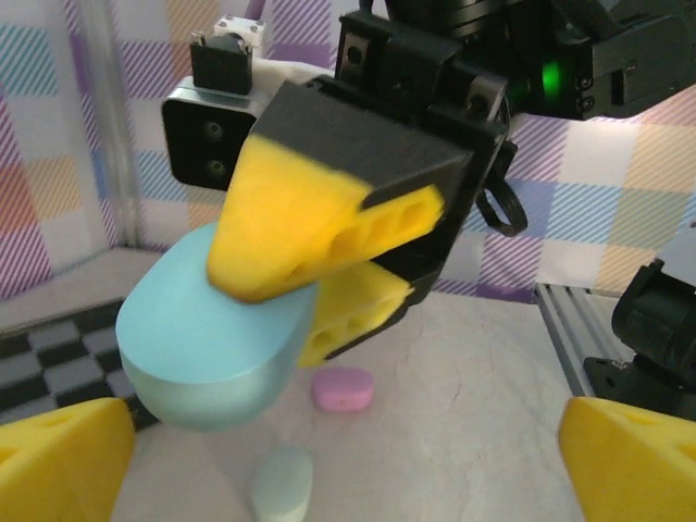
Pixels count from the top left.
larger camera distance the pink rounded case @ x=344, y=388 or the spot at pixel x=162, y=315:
the pink rounded case @ x=344, y=388
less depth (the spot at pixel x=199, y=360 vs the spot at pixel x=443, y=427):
the spot at pixel x=199, y=360
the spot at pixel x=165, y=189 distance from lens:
77.9 cm
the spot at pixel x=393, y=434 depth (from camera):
37.6 cm
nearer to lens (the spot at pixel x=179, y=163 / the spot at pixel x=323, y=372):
the spot at pixel x=179, y=163
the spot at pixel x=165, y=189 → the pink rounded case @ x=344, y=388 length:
56.2 cm
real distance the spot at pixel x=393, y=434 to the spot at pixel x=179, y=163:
29.8 cm
